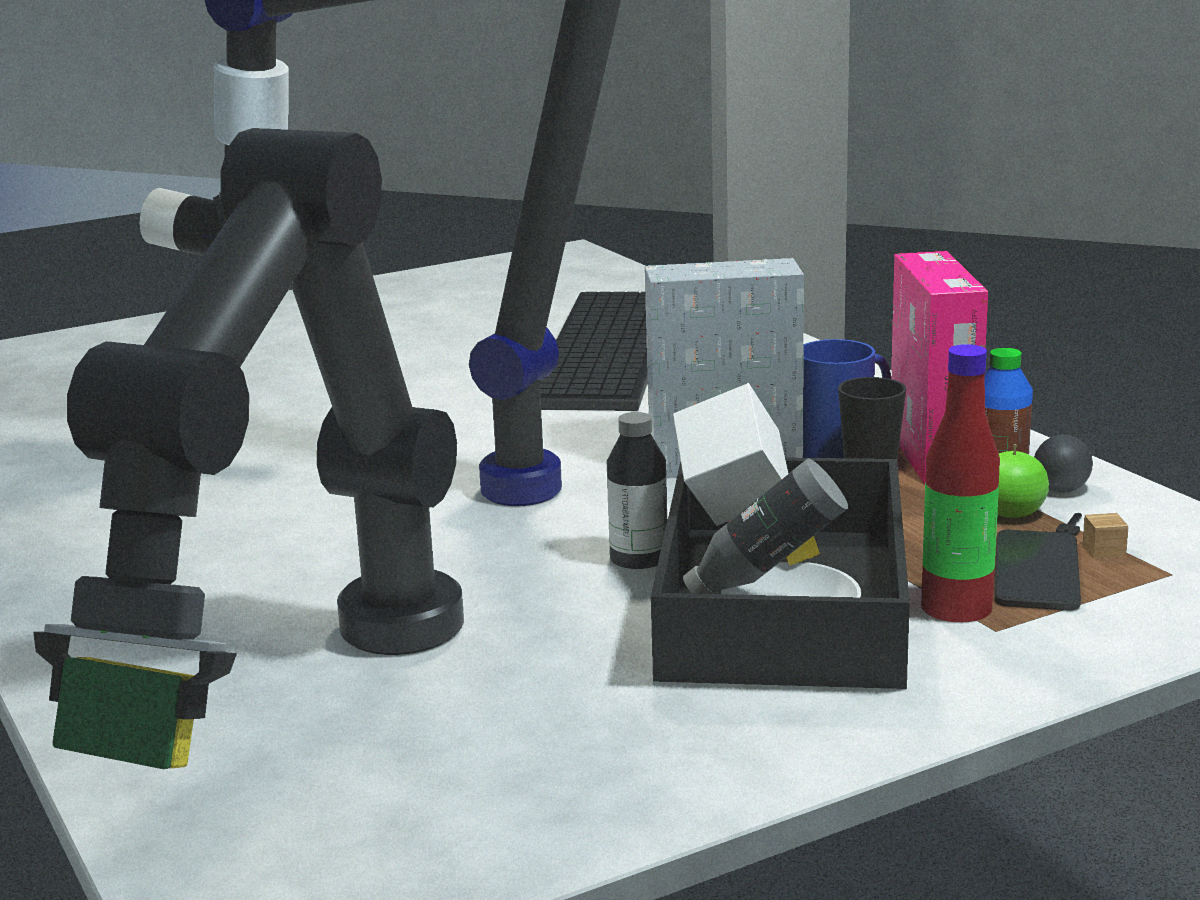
Question: Check which of the bottle at (768, 530) and the point at (159, 515) is farther from the camera.
Answer: The bottle at (768, 530)

Question: Please compute the straight-line distance between the bottle at (768, 530) and the phone at (1037, 570). Report lengths in m.
Answer: 0.28 m

Question: Say the depth of the phone at (1037, 570). Report lengths in m.
Answer: 1.55 m

Question: For this image, determine the depth of the ball at (1065, 462). Report lengths in m.
Answer: 1.70 m

Question: Please determine whether the point at (212, 78) is closer to the camera than the point at (623, 284).
Answer: No

Question: Which is closest to the camera between the point at (980, 745) and the point at (264, 519)?
Answer: The point at (980, 745)

Question: How far into the scene is the point at (482, 81), counting from the camera? Report lengths in m.
Answer: 5.68 m

